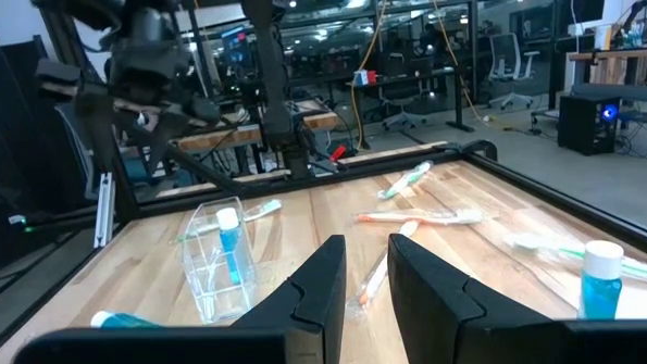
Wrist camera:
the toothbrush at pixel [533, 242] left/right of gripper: right
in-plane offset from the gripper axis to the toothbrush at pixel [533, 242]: right: 224 mm; down: 151 mm
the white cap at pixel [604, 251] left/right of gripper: right
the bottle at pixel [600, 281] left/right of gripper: right
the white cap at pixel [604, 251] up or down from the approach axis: down
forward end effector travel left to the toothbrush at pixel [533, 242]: 288 mm
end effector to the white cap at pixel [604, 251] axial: 123 mm
